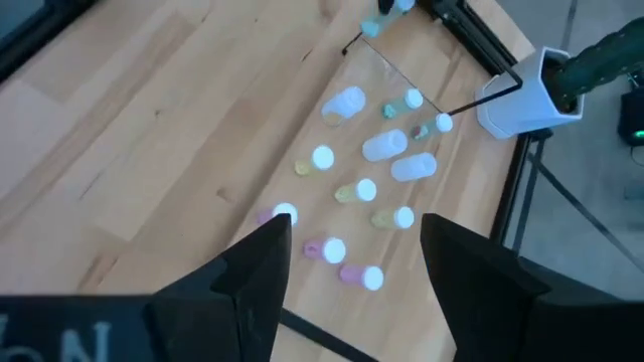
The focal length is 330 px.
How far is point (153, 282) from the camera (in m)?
0.36
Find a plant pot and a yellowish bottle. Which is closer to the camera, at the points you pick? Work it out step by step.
Plant pot: at (521, 112), depth ~ 60.1 cm
Yellowish bottle: at (389, 217), depth ~ 41.9 cm
Compare the depths: 41.9 < 60.1
Answer: yellowish bottle
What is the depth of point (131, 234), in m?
0.36
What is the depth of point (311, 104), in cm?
49.3
